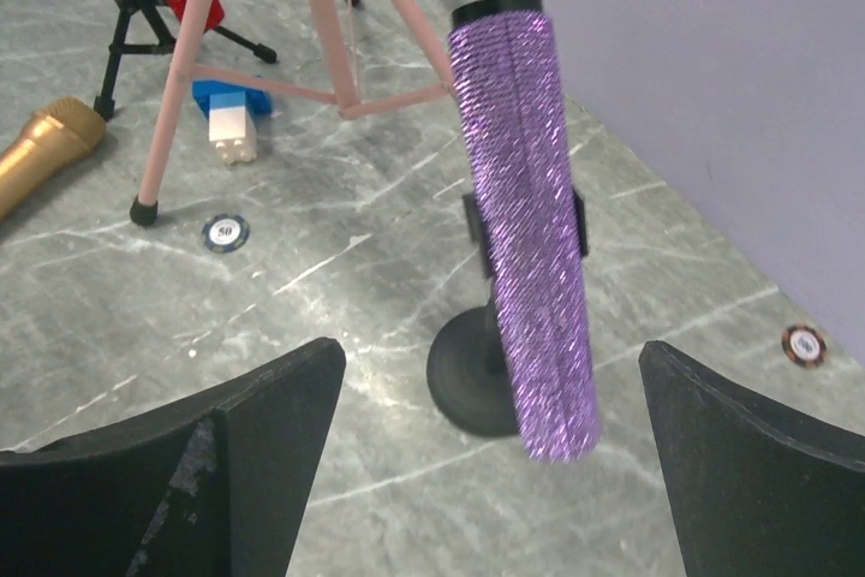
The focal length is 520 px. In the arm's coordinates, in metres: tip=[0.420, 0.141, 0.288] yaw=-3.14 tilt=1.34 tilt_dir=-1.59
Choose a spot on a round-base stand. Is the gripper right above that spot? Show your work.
Round-base stand: at (467, 379)
Spot straight below the gripper: (471, 475)
Offset right in the image ~ -0.005 m
Offset up in the image ~ 0.071 m
Image right, in the arm's axes = (cos(yaw), sin(yaw)) = (cos(-3.14), sin(-3.14)) = (-1.000, -0.002)
Image up, in the arm's axes = (-sin(yaw), cos(yaw)) = (0.002, -1.000)
Move = offset right * image right + offset up * image up = -0.005 * (-1.000, -0.002) + 0.071 * (0.002, -1.000) = (0.005, -0.071) m
Goal = tip + move = (0.420, 0.141) + (0.005, -0.071) = (0.425, 0.070) m
Length of the move = sqrt(0.005**2 + (-0.071)**2) = 0.071 m
Lined up (within 0.02 m)? 0.071 >= 0.02, so no
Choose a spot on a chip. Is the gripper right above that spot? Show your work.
Chip: at (227, 228)
Spot straight below the gripper: (471, 475)
Offset right in the image ~ -0.227 m
Offset up in the image ~ 0.206 m
Image right, in the arm's axes = (cos(yaw), sin(yaw)) = (cos(-3.14), sin(-3.14)) = (-1.000, -0.002)
Image up, in the arm's axes = (-sin(yaw), cos(yaw)) = (0.002, -1.000)
Move = offset right * image right + offset up * image up = -0.227 * (-1.000, -0.002) + 0.206 * (0.002, -1.000) = (0.227, -0.206) m
Goal = tip + move = (0.420, 0.141) + (0.227, -0.206) = (0.647, -0.065) m
Length of the move = sqrt(0.227**2 + (-0.206)**2) = 0.307 m
Lined up (within 0.02 m)? 0.307 >= 0.02, so no
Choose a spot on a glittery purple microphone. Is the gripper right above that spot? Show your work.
Glittery purple microphone: at (507, 84)
Spot straight below the gripper: (471, 475)
Offset right in the image ~ 0.005 m
Offset up in the image ~ 0.099 m
Image right, in the arm's axes = (cos(yaw), sin(yaw)) = (cos(-3.14), sin(-3.14)) = (-1.000, -0.002)
Image up, in the arm's axes = (-sin(yaw), cos(yaw)) = (0.002, -1.000)
Move = offset right * image right + offset up * image up = 0.005 * (-1.000, -0.002) + 0.099 * (0.002, -1.000) = (-0.005, -0.099) m
Goal = tip + move = (0.420, 0.141) + (-0.005, -0.099) = (0.415, 0.042) m
Length of the move = sqrt((-0.005)**2 + (-0.099)**2) = 0.099 m
Lined up (within 0.02 m)? 0.099 >= 0.02, so no
